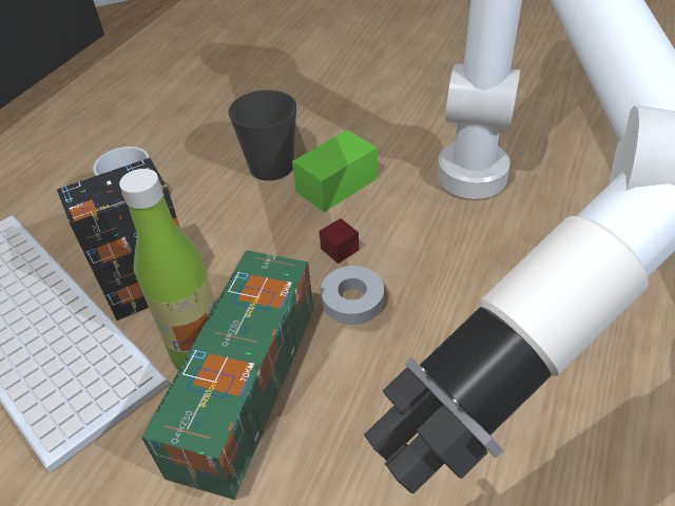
Input: Roughly how much farther back than the cube at [339, 240] is point [259, 194] in mm?
Output: 116
Input: Say which is nearer to the lens: point [79, 217] or the cup at [267, 141].
Output: point [79, 217]
Input: Need to know the nearer one: the block at [335, 170] or point [7, 139].
Output: block at [335, 170]
Input: In this image, which is closer: point [674, 226] or point [543, 192]?
Output: point [674, 226]
Input: How far into the scene is point [232, 464], counting from the camera in mm?
Output: 524
Input: Check: point [265, 445] nearer than 1000 mm to camera?
Output: yep
